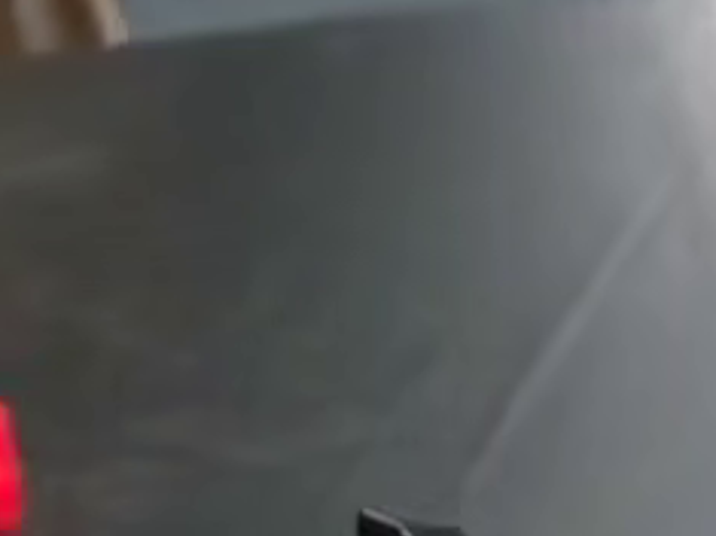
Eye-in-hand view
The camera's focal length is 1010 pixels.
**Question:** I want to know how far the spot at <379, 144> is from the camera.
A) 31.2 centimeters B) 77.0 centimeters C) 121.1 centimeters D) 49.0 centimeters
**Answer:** D

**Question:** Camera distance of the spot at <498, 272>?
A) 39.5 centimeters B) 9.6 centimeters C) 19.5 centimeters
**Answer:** A

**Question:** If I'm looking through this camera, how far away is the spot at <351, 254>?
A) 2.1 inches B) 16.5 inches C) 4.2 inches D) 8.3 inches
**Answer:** B

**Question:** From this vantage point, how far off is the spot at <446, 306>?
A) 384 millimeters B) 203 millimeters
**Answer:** A

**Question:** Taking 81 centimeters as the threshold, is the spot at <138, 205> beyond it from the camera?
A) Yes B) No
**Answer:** B

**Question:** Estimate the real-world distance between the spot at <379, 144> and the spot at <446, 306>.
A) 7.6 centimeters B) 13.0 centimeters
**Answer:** B

